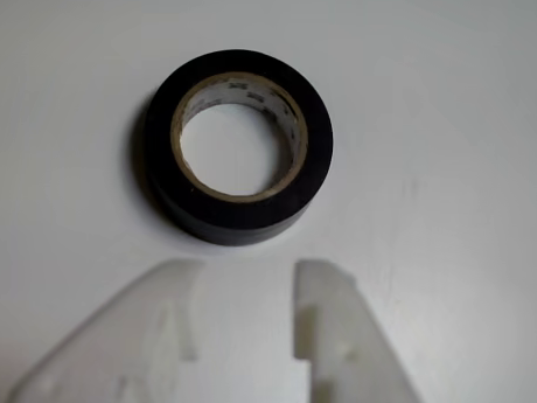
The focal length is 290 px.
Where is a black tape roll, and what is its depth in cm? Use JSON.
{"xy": [251, 78], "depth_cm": 11.7}
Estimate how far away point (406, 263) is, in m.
0.123
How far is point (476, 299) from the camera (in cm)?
12.3
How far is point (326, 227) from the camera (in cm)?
12.2
